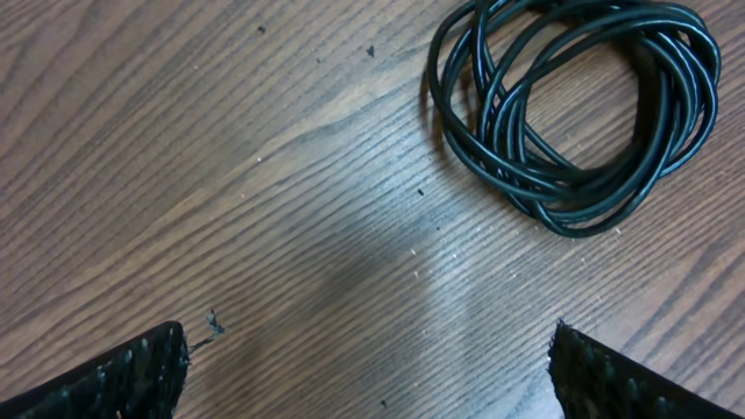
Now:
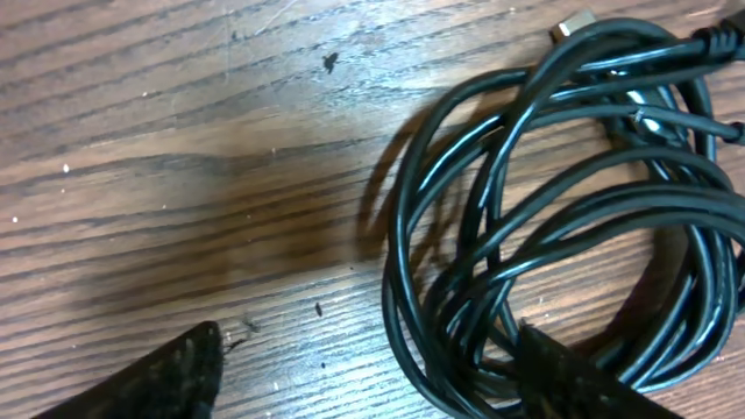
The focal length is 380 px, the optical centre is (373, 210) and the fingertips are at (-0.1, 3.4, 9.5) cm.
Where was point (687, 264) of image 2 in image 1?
[657, 66]
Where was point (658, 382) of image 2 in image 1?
[676, 161]
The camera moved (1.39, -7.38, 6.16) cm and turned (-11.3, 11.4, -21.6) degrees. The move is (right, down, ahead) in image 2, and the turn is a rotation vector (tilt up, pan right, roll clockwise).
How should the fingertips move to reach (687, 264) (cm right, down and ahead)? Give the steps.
Same point in image 1: (657, 66)
Lens distortion: small
Corrected for the turn = (657, 66) rotated by (11.3, -11.4, 21.6) degrees = (610, 99)
Parallax in y = 99 - 264 = -165 px
Pixels from centre = 99 - 210 = -111 px
Depth = (focal length * move down - pixels from centre * move ahead) / parallax = (380 * (-7.38) - (-111) * 6.16) / (-165) = (-2804.4 - (-683.76)) / (-165) = -2120.64 / (-165) = 12.9 cm
Right of the camera = (x - centre x) * depth / focal length = (687 - 373) * 12.9 / 380 = 10.7 cm
Down from the camera = (y - centre y) * depth / focal length = (264 - 210) * 12.9 / 380 = 1.8 cm
Offset = (right, down, depth) - fingertips = (10.7, 1.8, 12.9) - (-0.1, 3.4, 9.5) = (10.8, -1.6, 3.4) cm
Would the fingertips close on that exact spot? no
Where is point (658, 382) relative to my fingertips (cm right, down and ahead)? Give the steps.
Same point in image 1: (676, 161)
Lens distortion: small
Corrected for the turn = (676, 161) rotated by (11.3, -11.4, 21.6) degrees = (583, 186)
Parallax in y = 186 - 382 = -196 px
Pixels from centre = 186 - 210 = -24 px
Depth = (focal length * move down - pixels from centre * move ahead) / parallax = (380 * (-7.38) - (-24) * 6.16) / (-196) = (-2804.4 - (-147.84)) / (-196) = -2656.56 / (-196) = 13.6 cm
Right of the camera ~ 10.4 cm
Down from the camera ~ 6.2 cm
Offset = (right, down, depth) - fingertips = (10.4, 6.2, 13.6) - (-0.1, 3.4, 9.5) = (10.5, 2.8, 4.1) cm
Would the fingertips close on that exact spot? no
